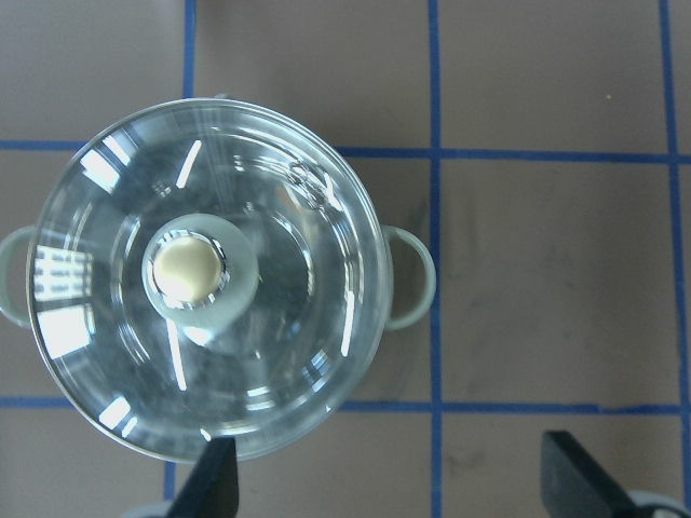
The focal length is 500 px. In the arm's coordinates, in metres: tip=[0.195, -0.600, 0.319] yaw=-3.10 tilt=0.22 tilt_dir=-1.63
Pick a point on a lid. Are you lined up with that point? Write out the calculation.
Lid: at (209, 275)
Spot straight below the gripper: (360, 375)
Error right in the image ≈ -0.088 m
Error up in the image ≈ 0.067 m
Image right, in the arm's axes = (cos(yaw), sin(yaw)) = (cos(-3.10), sin(-3.10)) = (-0.999, -0.042)
Image up, in the arm's axes = (-sin(yaw), cos(yaw)) = (0.042, -0.999)
Move = error right × image right + error up × image up = -0.088 × (-0.999, -0.042) + 0.067 × (0.042, -0.999) = (0.091, -0.063) m
Goal = tip + move = (0.195, -0.600) + (0.091, -0.063) = (0.286, -0.663) m
Length of the move = √(0.091² + (-0.063)²) = 0.111 m
Lined up (within 0.02 m)? 0.111 ≥ 0.02, so no
